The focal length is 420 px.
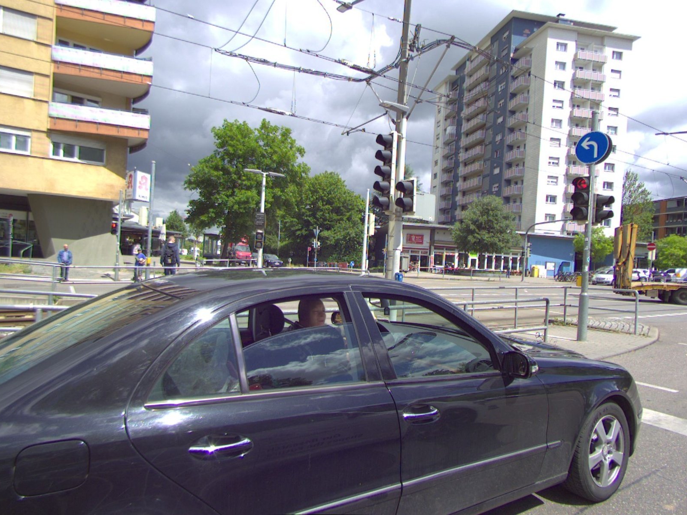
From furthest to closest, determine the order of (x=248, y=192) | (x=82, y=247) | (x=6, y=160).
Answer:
(x=248, y=192) → (x=82, y=247) → (x=6, y=160)

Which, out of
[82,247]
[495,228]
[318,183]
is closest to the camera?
[82,247]

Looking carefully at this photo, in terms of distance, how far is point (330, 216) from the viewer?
61.7m

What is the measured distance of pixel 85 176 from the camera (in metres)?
21.9

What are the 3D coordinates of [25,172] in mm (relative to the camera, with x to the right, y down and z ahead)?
(-16062, -4126, 20620)

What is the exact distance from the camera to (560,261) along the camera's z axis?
203 ft

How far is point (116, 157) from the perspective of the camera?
74.1 feet

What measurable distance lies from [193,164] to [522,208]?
5467cm

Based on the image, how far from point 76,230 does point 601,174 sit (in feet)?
235

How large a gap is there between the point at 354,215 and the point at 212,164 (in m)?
32.9

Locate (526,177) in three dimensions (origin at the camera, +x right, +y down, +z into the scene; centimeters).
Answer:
(2830, -1188, 6723)

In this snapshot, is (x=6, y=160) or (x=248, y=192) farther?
(x=248, y=192)

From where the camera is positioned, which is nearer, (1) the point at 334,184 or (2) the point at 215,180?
(2) the point at 215,180

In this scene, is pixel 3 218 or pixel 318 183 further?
pixel 318 183

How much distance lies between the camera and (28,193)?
22.0 m

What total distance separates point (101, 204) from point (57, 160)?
3.09 metres

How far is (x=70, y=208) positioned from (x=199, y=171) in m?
8.80

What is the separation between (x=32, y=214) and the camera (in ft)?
73.3

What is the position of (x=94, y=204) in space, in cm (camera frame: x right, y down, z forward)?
(-1408, -291, 2325)

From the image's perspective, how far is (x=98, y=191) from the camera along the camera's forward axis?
73.0 ft

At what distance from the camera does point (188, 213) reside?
99.0 ft

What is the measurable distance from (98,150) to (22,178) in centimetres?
415

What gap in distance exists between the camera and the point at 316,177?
211 ft
